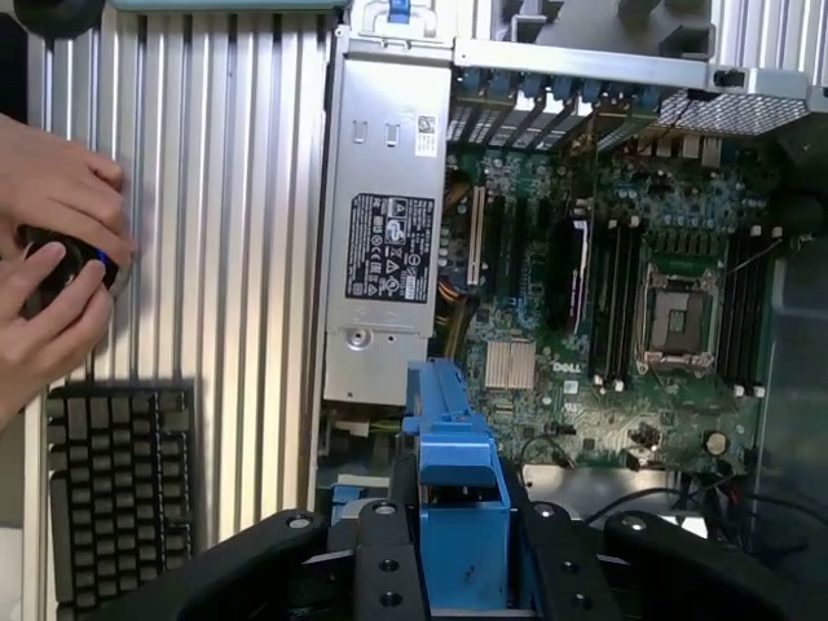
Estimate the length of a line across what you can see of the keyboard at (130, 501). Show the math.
Real size ≈ 12.0 cm
Edges: (50, 502), (190, 501)
Size in pixels = √((190 − 50)² + (502 − 501)²) = 140 px
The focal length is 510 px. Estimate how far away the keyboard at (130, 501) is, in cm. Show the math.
Depth = focal length × real size / size in pixels = 510 × 12.0 / 140 = 43.7 cm
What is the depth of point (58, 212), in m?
0.413
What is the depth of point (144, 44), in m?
0.465
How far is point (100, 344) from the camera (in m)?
0.475
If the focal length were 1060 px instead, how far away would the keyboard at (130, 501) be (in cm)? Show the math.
Depth = focal length × real size / size in pixels = 1060 × 12.0 / 140 = 90.9 cm
